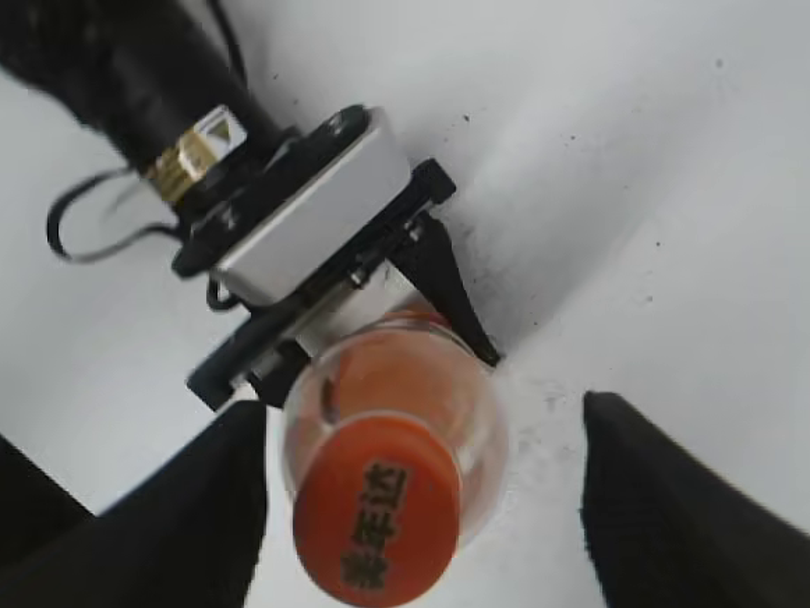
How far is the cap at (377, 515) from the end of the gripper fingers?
1.5 centimeters
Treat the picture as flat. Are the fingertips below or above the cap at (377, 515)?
above
